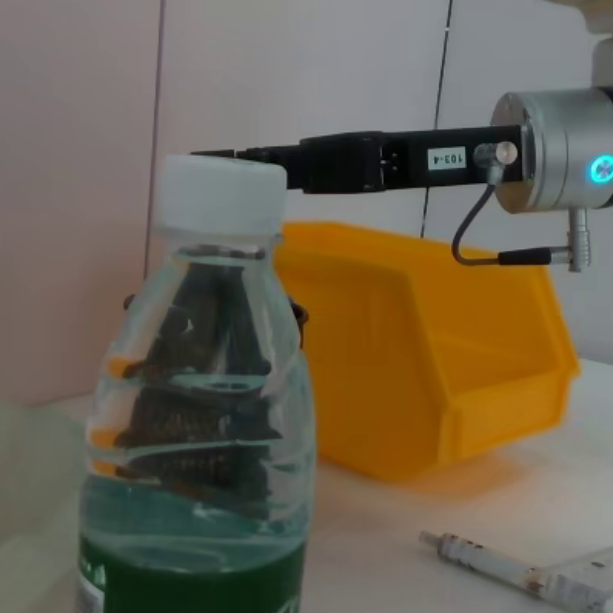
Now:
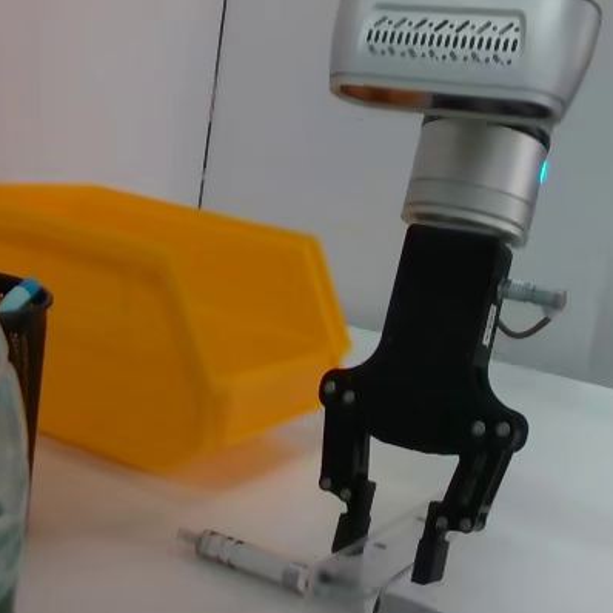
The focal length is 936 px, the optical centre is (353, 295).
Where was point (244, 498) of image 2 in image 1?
[479, 509]
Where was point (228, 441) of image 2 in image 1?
[464, 453]
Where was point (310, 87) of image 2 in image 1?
hidden
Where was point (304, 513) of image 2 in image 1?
[537, 526]
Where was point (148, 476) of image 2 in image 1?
[389, 486]
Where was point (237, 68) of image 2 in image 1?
[458, 107]
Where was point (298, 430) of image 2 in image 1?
[527, 450]
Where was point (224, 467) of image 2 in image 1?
[458, 481]
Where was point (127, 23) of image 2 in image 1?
[357, 72]
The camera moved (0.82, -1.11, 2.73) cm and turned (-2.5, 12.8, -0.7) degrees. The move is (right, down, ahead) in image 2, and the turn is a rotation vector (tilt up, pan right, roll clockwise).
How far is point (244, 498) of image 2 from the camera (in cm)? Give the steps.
Same point in image 1: (479, 509)
Lens distortion: small
Without the rotation = (479, 509) rotated by (2.5, -12.8, 0.7) degrees = (266, 466)
Disparity in y = 466 - 498 = -32 px
Pixels from centre = 466 - 295 = 171 px
Depth = (focal length × move down - pixels from centre × move ahead) / disparity = (936 × (-1.11) - 171 × 2.73) / (-32) = (-1038.96 - 466.83) / (-32) = -1505.79 / (-32) = 47.1 cm
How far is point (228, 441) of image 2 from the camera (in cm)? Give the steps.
Same point in image 1: (464, 453)
Lens distortion: small
Without the rotation = (464, 453) rotated by (2.5, -12.8, 0.7) degrees = (252, 411)
Disparity in y = 411 - 441 = -30 px
Pixels from centre = 411 - 295 = 116 px
Depth = (focal length × move down - pixels from centre × move ahead) / disparity = (936 × (-1.11) - 116 × 2.73) / (-30) = (-1038.96 - 316.68) / (-30) = -1355.64 / (-30) = 45.2 cm
